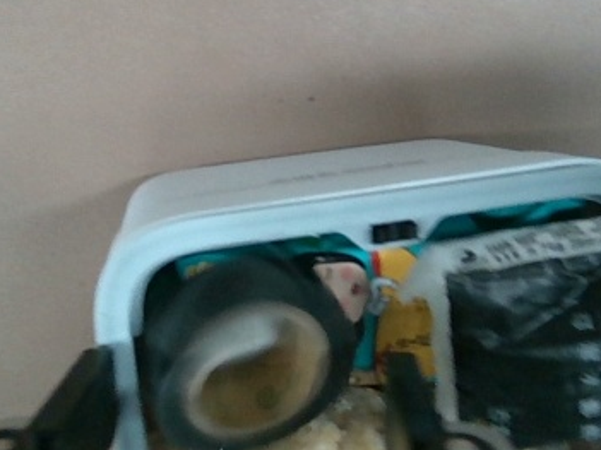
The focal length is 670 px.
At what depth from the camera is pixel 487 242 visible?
156mm

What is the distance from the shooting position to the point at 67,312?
26.8cm

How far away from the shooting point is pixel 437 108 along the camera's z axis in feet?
0.925

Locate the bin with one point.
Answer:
(302, 178)

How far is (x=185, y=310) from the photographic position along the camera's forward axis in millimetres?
149

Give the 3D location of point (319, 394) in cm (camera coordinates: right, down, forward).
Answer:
(0.4, 3.9, 16.0)

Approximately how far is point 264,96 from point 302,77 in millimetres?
17

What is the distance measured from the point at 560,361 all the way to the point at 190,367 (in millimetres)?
83

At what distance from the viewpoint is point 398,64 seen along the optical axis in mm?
274

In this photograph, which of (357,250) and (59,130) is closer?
(357,250)

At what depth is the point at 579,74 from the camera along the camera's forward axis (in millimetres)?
292

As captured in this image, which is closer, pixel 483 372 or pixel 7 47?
pixel 483 372

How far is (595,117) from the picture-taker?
0.298 meters

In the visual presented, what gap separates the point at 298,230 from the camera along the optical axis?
0.151 m

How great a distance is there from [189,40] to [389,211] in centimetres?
13.7

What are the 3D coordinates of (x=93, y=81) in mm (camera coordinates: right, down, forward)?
(-80, -55, 250)

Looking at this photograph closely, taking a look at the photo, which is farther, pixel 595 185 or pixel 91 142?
pixel 91 142

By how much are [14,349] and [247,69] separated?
145 mm
